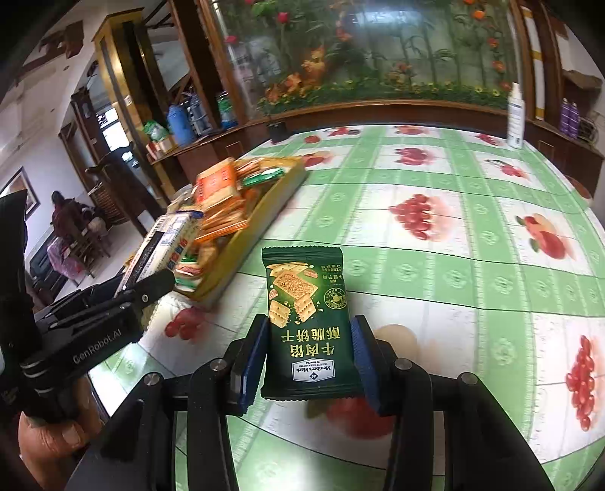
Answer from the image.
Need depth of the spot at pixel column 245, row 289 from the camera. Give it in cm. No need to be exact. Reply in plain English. I'd estimate 24 cm.
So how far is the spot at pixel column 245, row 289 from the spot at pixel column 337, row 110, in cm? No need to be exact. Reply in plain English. Somewhere around 125 cm.
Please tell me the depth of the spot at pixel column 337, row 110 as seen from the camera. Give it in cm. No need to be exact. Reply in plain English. Its depth is about 111 cm.
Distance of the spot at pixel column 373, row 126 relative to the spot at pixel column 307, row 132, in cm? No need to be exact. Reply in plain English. Best guess: 20 cm.
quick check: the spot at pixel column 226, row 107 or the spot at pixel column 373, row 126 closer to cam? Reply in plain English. The spot at pixel column 373, row 126 is in front.
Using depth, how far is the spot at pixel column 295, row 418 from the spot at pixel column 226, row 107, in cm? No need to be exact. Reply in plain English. It comes to 171 cm.
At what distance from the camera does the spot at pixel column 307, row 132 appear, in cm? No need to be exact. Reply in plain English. Depth: 64 cm.
